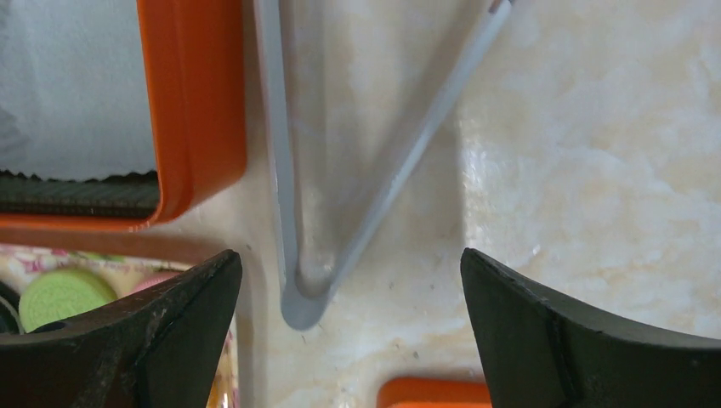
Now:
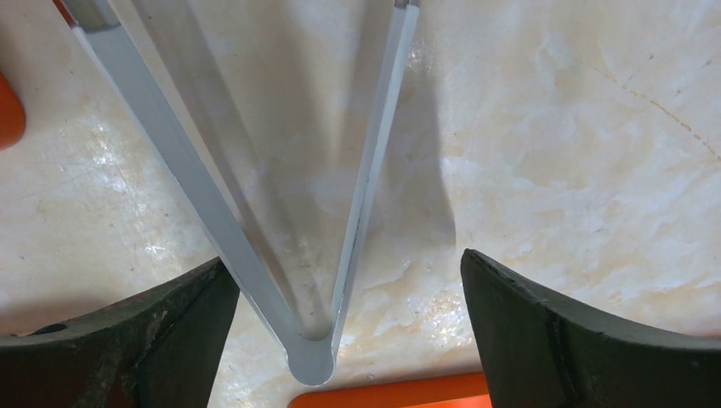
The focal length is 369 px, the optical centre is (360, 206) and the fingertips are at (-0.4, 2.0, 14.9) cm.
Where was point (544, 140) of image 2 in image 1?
[689, 148]
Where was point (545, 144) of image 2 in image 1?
[689, 151]
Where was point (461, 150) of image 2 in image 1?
[607, 144]
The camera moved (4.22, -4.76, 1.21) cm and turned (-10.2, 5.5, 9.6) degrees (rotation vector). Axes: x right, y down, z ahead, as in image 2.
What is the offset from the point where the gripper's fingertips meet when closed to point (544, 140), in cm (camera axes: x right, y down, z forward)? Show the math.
Same point in image 1: (689, 148)
Lens distortion: small
Corrected for the turn = (689, 148) rotated by (10.2, -5.5, -9.6) degrees = (627, 34)
Disparity in y = 34 - 140 = -106 px
Pixels from centre = 34 - 206 = -172 px
Depth = (focal length * move down - pixels from centre * move ahead) / disparity = (369 * (-4.76) - (-172) * 1.21) / (-106) = (-1756.44 - (-208.12)) / (-106) = -1548.32 / (-106) = 14.6 cm
Right of the camera = (x - centre x) * depth / focal length = (544 - 360) * 14.6 / 369 = 7.3 cm
Down from the camera = (y - centre y) * depth / focal length = (140 - 206) * 14.6 / 369 = -2.6 cm
From the fingertips = (right, down, depth) - fingertips = (7.3, -2.6, 14.6) - (-0.4, 2.0, 14.9) = (7.7, -4.6, -0.3) cm
Would the fingertips close on that exact spot? no
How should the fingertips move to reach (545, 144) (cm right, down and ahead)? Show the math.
Same point in image 1: (689, 151)
Lens distortion: small
Corrected for the turn = (689, 151) rotated by (10.2, -5.5, -9.6) degrees = (627, 37)
Disparity in y = 37 - 144 = -107 px
Pixels from centre = 37 - 206 = -169 px
Depth = (focal length * move down - pixels from centre * move ahead) / disparity = (369 * (-4.76) - (-169) * 1.21) / (-107) = (-1756.44 - (-204.49)) / (-107) = -1551.95 / (-107) = 14.5 cm
Right of the camera = (x - centre x) * depth / focal length = (545 - 360) * 14.5 / 369 = 7.3 cm
Down from the camera = (y - centre y) * depth / focal length = (144 - 206) * 14.5 / 369 = -2.4 cm
From the fingertips = (right, down, depth) - fingertips = (7.3, -2.4, 14.5) - (-0.4, 2.0, 14.9) = (7.7, -4.4, -0.4) cm
Would the fingertips close on that exact spot? no
